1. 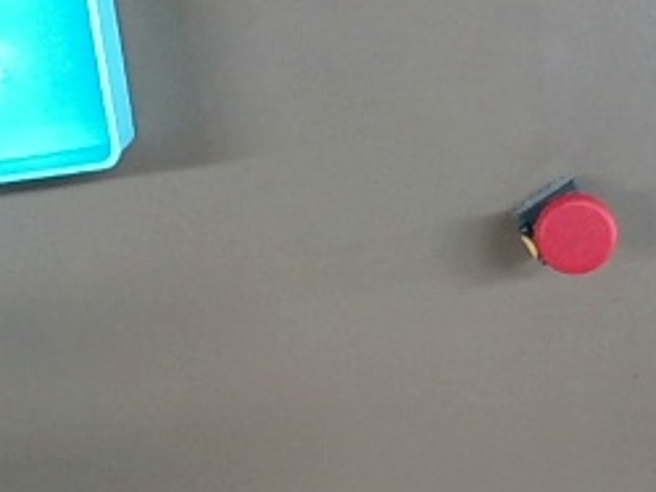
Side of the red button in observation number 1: right.
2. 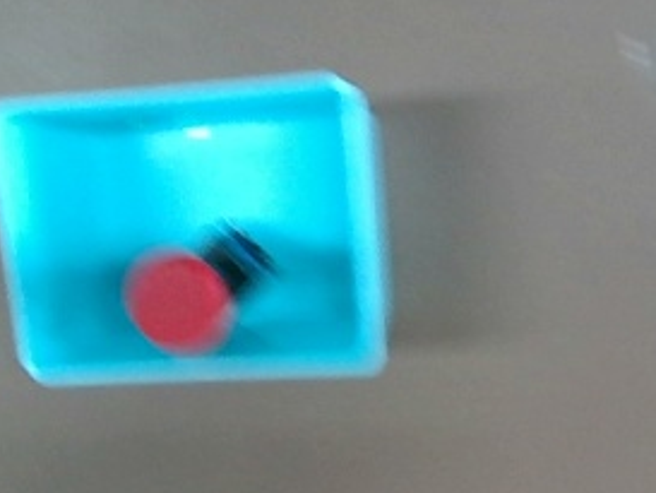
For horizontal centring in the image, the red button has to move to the right.
